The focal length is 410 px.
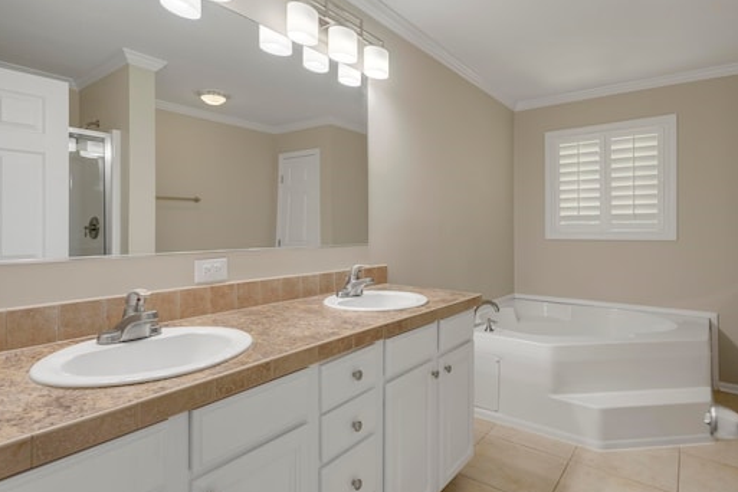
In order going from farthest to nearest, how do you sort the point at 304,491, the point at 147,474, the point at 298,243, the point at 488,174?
the point at 488,174 → the point at 298,243 → the point at 304,491 → the point at 147,474

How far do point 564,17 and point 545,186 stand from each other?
174 centimetres

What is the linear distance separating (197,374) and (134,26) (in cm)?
120

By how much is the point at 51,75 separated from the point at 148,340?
0.82 m

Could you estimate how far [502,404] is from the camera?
2.65 metres

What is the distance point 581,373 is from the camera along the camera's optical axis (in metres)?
2.47

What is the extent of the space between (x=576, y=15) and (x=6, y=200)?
9.25 ft

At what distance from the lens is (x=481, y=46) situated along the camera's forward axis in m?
2.78

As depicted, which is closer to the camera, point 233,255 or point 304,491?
point 304,491

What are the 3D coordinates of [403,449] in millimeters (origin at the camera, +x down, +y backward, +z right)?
(749, -1530, 129)

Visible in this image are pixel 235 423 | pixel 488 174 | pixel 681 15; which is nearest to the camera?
pixel 235 423

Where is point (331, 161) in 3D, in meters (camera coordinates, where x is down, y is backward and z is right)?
(-0.43, -2.08, -0.19)

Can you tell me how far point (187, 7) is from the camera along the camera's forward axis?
1473 mm

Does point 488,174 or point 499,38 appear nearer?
point 499,38

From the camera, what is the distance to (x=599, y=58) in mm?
2938

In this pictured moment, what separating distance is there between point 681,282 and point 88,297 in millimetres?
3930

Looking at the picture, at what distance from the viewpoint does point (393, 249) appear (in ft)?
8.01

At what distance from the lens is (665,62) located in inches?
118

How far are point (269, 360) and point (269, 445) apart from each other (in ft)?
0.70

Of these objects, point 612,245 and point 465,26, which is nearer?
point 465,26

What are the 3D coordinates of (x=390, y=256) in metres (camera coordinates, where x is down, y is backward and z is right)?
(0.06, -2.42, 0.13)

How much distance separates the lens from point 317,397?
1.17 m

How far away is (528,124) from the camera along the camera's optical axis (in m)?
3.95
